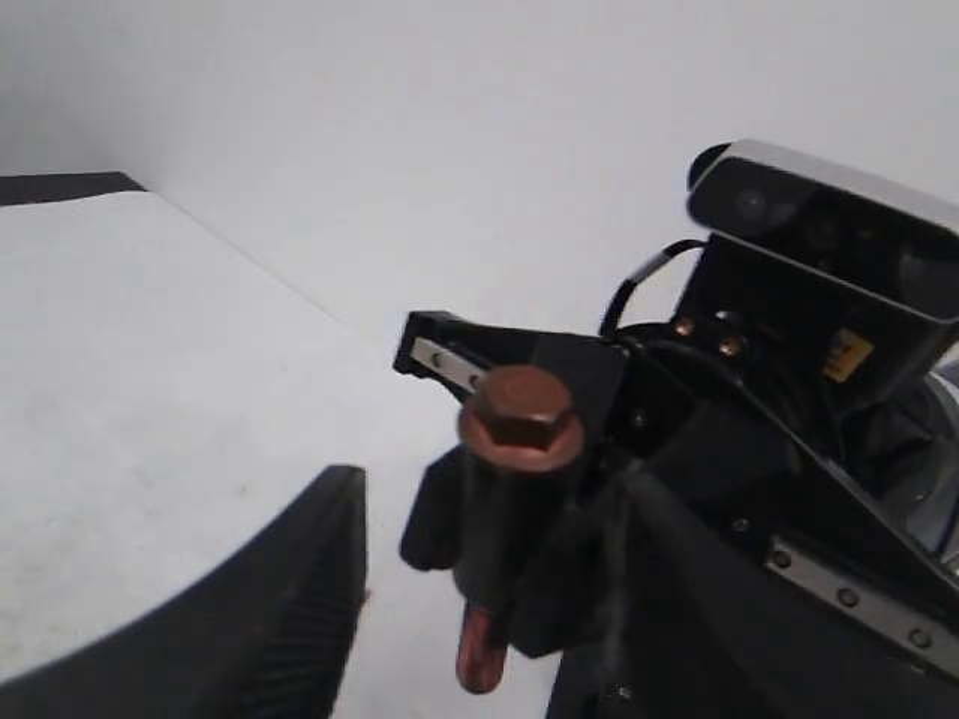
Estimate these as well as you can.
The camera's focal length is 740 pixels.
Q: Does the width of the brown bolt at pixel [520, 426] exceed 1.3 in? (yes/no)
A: no
